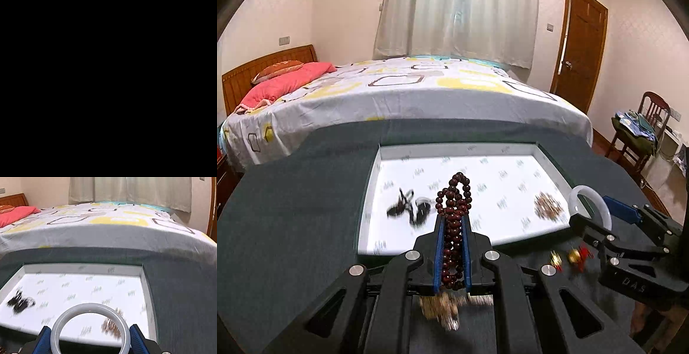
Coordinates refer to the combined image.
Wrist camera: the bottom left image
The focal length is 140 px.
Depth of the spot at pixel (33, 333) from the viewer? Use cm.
The spot at pixel (33, 333) sits about 16 cm away.
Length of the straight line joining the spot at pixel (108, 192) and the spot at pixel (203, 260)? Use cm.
They're about 156 cm apart.
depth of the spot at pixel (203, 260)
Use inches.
Around 20 in.
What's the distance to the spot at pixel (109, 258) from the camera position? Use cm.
Maybe 46 cm.
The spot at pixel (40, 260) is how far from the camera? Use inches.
Its depth is about 18 in.
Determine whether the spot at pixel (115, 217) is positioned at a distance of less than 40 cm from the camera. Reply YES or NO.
NO
